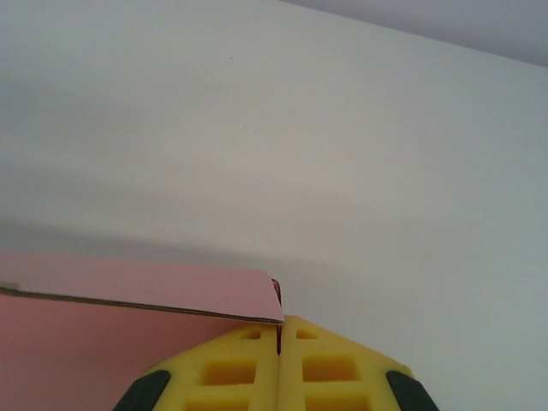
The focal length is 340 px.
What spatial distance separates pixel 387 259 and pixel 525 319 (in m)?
0.101

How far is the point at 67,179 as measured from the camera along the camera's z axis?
0.790 feet

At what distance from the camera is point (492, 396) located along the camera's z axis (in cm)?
19.4

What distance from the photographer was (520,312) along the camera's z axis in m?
0.231

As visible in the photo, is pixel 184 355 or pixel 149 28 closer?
pixel 184 355

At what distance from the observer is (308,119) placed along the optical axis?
1.058ft

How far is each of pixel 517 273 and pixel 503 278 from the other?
1.5 centimetres

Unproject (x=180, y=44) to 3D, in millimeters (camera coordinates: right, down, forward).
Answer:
(-105, -178, 367)

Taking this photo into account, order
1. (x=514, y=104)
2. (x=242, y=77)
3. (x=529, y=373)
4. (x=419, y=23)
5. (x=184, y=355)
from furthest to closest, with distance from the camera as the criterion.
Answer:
(x=419, y=23), (x=514, y=104), (x=242, y=77), (x=529, y=373), (x=184, y=355)

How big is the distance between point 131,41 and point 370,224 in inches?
12.34

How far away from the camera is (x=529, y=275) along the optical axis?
0.251m

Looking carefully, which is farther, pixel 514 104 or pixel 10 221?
pixel 514 104

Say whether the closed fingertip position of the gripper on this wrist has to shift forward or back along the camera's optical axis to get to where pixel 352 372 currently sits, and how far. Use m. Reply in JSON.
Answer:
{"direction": "back", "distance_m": 0.025}

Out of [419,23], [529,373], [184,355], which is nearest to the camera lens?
[184,355]

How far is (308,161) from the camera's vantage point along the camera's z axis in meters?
0.289

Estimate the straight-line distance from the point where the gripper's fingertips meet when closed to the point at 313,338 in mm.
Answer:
17

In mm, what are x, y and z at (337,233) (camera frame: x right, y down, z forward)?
(46, 21, 249)

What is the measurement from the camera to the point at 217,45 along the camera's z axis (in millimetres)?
376

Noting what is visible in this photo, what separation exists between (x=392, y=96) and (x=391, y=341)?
0.876ft

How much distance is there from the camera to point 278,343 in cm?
7.6

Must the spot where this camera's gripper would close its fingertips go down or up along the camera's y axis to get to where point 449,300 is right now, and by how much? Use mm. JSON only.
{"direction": "down", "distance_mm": 30}

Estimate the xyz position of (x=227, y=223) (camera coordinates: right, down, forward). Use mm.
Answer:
(-34, 14, 239)

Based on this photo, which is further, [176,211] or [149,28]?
[149,28]

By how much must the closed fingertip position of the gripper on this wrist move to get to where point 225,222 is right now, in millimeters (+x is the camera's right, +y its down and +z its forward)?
(-37, -23, 146)

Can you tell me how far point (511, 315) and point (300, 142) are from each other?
20.7cm

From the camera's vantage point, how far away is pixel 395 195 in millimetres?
280

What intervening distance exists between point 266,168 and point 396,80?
8.57 inches
